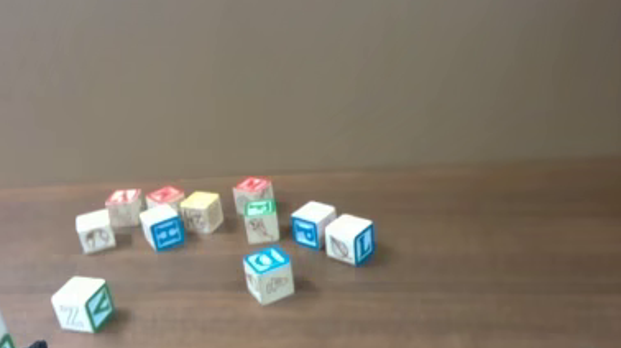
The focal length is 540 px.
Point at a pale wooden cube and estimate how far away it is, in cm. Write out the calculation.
Pixel: (82, 304)
Edges: (56, 314), (111, 294)
Span in the image = √((111 - 56)² + (314 - 294)²) = 59 px
Physical span ≈ 4.3 cm
Depth = focal length · physical span / span in the image = 540 · 4.3 / 59 = 39.4 cm
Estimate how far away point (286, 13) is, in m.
0.57
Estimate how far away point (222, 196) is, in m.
0.61
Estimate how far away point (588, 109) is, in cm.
58.6
